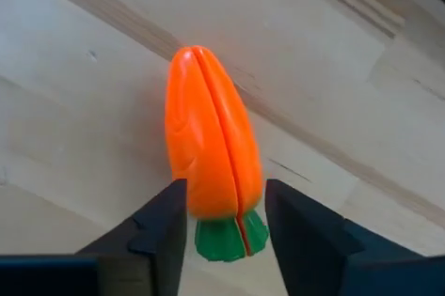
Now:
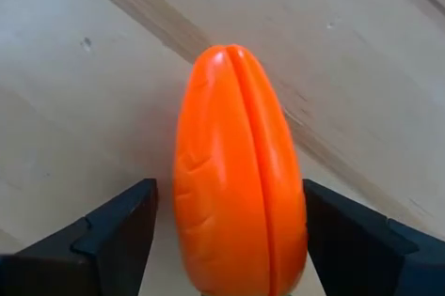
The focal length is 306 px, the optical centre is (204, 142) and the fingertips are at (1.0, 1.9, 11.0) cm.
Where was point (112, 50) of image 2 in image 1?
[110, 57]
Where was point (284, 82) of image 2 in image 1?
[237, 67]
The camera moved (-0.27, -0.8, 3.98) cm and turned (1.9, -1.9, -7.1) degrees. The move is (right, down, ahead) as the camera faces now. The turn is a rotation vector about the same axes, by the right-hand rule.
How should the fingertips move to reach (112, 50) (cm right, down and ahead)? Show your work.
Match in image 1: (110, 57)
Lens distortion: small
Without the rotation = (110, 57) rotated by (-1.9, 1.9, 7.1) degrees = (132, 58)
Shift in x = 132 − 112 = 20 px
Pixels from centre = 132 − 204 = -72 px
Depth = (focal length × move right − pixels from centre × move ahead) ÷ shift = (306 × (-0.27) − (-72) × 3.98) ÷ 20 = (-82.62 − (-286.56)) ÷ 20 = 203.94 ÷ 20 = 10.2 cm
Right of the camera = (x − centre x) × depth ÷ focal length = (112 − 204) × 10.2 ÷ 306 = -3.1 cm
Down from the camera = (y − centre y) × depth ÷ focal length = (50 − 142) × 10.2 ÷ 306 = -3.1 cm
Offset = (right, down, depth) − fingertips = (-3.1, -3.1, 10.2) − (1.0, 1.9, 11.0) = (-4.1, -5.0, -0.8) cm
Between the fingers? no
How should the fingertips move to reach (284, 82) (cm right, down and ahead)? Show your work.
Match in image 1: (237, 67)
Lens distortion: small
Without the rotation = (237, 67) rotated by (-1.9, 1.9, 7.1) degrees = (255, 83)
Shift in x = 255 − 284 = -29 px
Pixels from centre = 255 − 204 = 51 px
Depth = (focal length × move right − pixels from centre × move ahead) ÷ shift = (306 × (-0.27) − 51 × 3.98) ÷ (-29) = (-82.62 − 202.98) ÷ (-29) = -285.6 ÷ (-29) = 9.8 cm
Right of the camera = (x − centre x) × depth ÷ focal length = (284 − 204) × 9.8 ÷ 306 = 2.6 cm
Down from the camera = (y − centre y) × depth ÷ focal length = (82 − 142) × 9.8 ÷ 306 = -1.9 cm
Offset = (right, down, depth) − fingertips = (2.6, -1.9, 9.8) − (1.0, 1.9, 11.0) = (1.6, -3.8, -1.2) cm
Between the fingers? no
